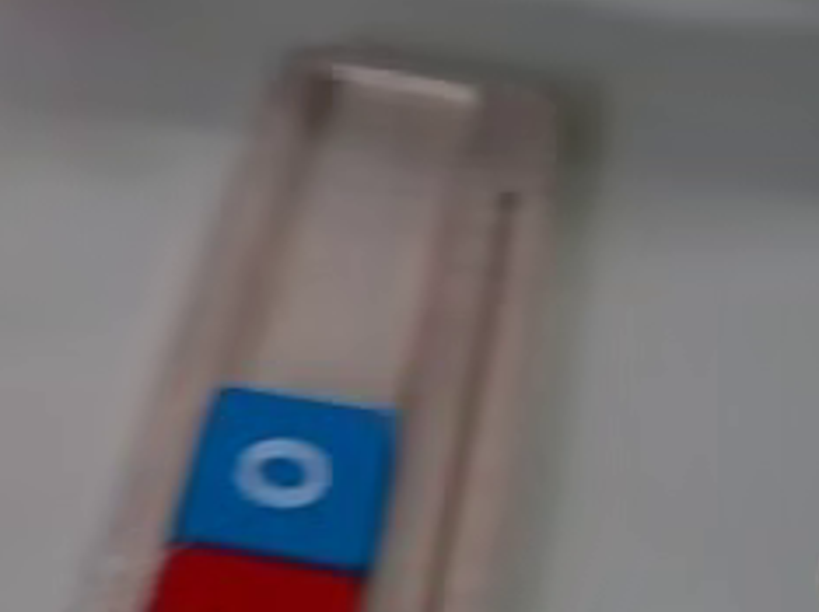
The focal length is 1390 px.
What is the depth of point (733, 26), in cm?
29.3
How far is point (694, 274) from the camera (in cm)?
25.3
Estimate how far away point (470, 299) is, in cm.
24.6
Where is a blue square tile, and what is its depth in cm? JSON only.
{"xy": [295, 470], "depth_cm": 21.9}
